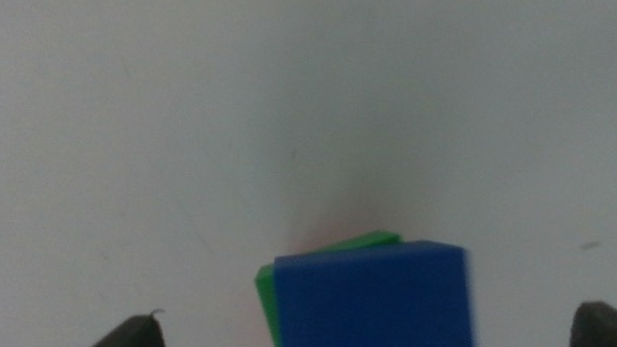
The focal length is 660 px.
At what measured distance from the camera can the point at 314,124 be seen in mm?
323

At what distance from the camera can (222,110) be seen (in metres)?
0.32

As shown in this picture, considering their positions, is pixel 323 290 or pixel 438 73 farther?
pixel 438 73

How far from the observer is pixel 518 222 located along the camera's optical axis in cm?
31.8

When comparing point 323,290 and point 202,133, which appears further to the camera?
point 202,133

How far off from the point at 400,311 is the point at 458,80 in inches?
7.07

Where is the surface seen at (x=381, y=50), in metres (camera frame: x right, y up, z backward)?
(0.036, 0.061, -0.324)

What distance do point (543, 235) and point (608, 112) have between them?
0.229 ft

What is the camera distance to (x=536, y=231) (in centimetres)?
31.7

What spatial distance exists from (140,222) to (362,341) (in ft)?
0.58

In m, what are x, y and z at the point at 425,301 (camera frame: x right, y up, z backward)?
(0.031, -0.034, -0.171)

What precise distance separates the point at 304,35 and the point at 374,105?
0.05 metres

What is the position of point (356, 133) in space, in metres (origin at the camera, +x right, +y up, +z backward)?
(0.024, 0.020, -0.322)

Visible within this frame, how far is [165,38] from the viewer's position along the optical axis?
0.33 meters

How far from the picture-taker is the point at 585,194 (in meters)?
0.32

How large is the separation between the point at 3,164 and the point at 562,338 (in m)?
0.28

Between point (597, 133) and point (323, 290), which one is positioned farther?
point (597, 133)

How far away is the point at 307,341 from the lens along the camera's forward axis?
0.564 feet

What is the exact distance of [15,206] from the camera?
320 millimetres

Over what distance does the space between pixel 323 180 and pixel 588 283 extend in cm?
14.0

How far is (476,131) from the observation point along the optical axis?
32.1cm
